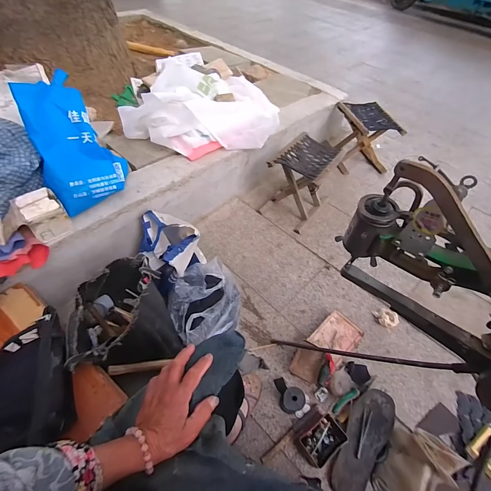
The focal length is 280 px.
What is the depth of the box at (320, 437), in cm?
78.4
